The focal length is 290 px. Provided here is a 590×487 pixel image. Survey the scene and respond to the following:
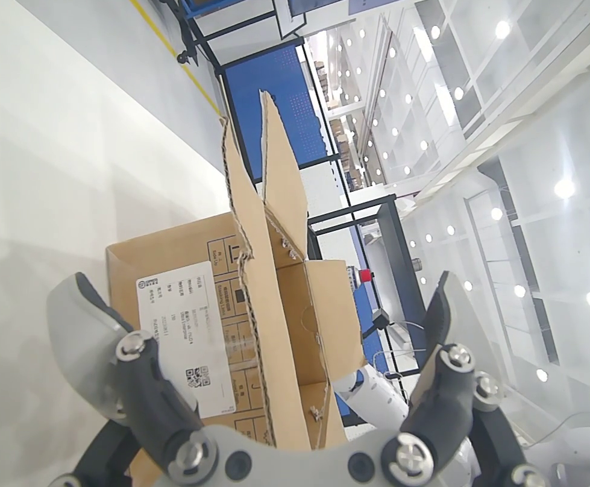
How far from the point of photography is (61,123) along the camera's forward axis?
0.263 metres

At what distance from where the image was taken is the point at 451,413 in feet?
0.213

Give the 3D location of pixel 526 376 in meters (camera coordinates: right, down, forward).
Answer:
(4.127, 2.351, 4.713)

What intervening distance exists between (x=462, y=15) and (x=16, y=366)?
5727mm

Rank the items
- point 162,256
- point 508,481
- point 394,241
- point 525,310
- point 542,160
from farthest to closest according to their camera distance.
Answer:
point 525,310 → point 542,160 → point 394,241 → point 162,256 → point 508,481

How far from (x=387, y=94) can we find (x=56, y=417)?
7.240 m

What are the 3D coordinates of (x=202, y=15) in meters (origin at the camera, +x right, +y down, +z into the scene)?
(-0.901, -2.230, 2.867)

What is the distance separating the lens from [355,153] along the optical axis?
6.395 m

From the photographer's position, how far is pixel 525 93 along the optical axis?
369.7cm

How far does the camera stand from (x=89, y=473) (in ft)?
0.223

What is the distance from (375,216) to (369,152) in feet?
18.255

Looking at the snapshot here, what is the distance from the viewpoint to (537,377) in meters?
4.523

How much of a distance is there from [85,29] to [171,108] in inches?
29.65

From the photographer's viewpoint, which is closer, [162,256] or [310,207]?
[162,256]

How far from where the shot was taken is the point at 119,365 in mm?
76

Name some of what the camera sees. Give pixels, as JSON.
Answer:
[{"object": "box", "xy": [271, 313]}]

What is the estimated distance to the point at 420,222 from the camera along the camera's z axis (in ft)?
22.090

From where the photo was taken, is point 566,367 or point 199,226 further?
point 566,367
